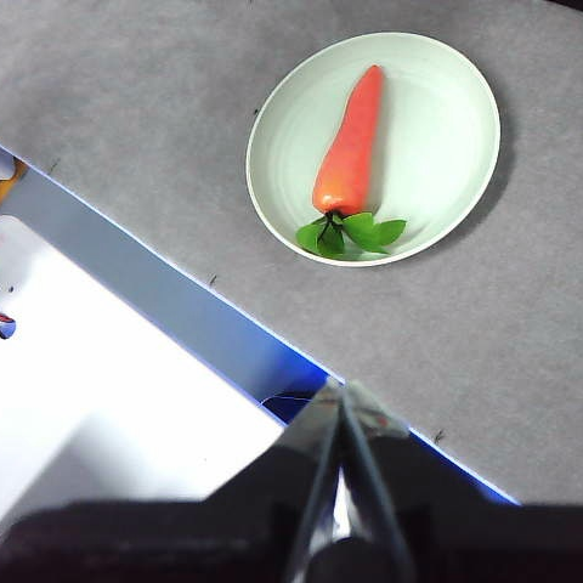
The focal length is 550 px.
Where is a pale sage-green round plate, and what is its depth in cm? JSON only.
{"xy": [436, 145], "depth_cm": 43.1}
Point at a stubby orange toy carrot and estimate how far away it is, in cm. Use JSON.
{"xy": [339, 194], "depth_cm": 40.3}
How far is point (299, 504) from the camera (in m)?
0.077
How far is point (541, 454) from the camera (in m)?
0.351
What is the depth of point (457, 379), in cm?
37.8
